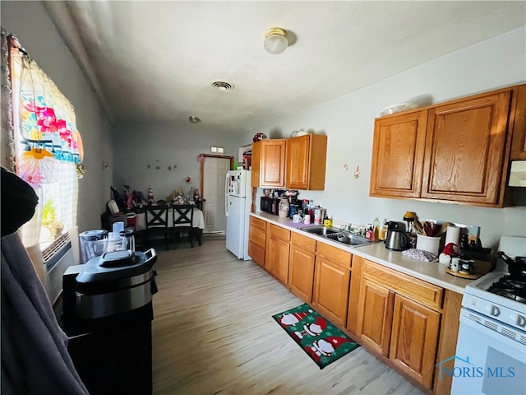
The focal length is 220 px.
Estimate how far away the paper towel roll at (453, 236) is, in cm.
172.0
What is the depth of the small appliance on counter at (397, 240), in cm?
194.9
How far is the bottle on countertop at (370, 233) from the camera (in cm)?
230.7
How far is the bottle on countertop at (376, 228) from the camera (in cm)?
227.0
